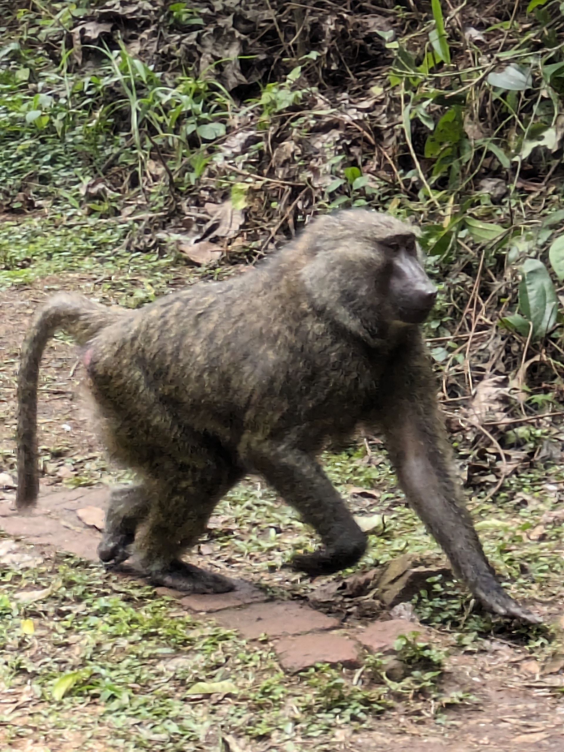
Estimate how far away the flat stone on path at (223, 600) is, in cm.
366.4
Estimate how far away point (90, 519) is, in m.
4.383
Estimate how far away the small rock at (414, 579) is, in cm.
368.8
